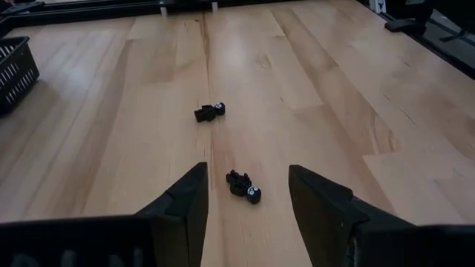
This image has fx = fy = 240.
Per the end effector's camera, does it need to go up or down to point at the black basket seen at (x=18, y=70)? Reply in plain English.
Move the hand up.
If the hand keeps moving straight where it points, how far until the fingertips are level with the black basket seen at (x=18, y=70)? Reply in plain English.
Around 8.7 in forward.
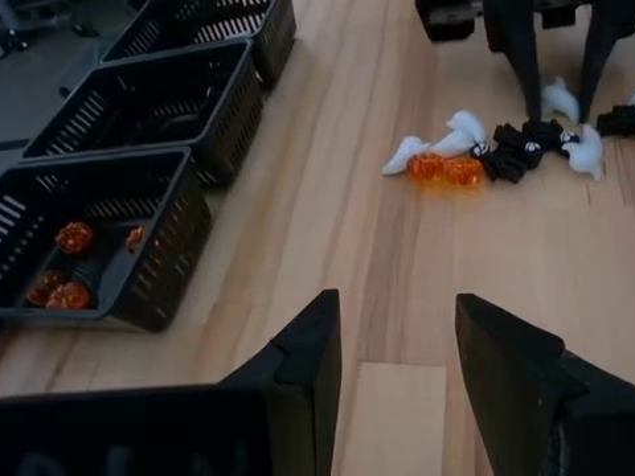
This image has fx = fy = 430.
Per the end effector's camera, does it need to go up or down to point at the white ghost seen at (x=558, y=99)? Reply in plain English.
Move the hand up.
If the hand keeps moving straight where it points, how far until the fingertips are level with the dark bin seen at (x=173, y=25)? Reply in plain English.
Around 14.5 in forward.
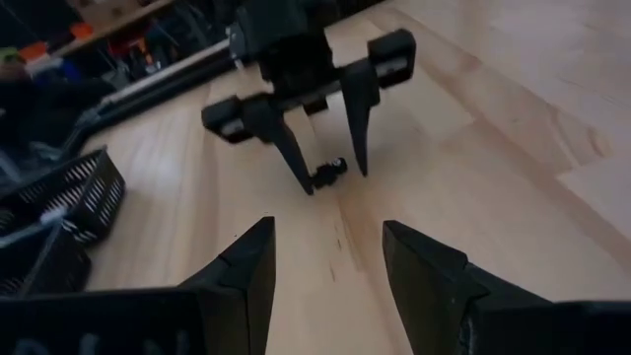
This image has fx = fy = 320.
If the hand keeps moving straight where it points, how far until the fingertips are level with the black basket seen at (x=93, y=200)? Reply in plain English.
Around 8.1 in forward.
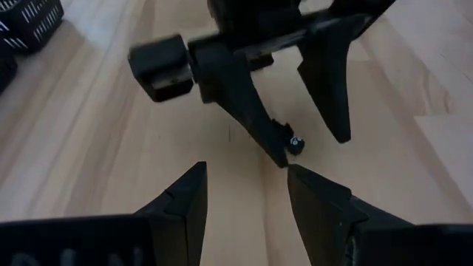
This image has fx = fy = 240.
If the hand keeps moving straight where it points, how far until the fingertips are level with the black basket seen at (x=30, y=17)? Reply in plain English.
Around 7.9 in forward.
